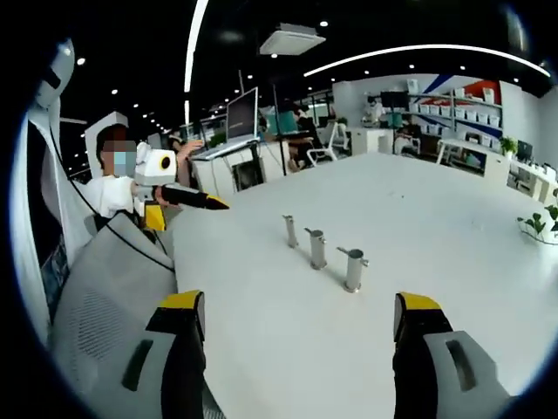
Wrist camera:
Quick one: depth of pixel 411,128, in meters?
3.587 meters from the camera.

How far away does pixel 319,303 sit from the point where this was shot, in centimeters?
Roughly 22.8 centimeters from the viewpoint.

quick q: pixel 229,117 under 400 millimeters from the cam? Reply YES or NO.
NO

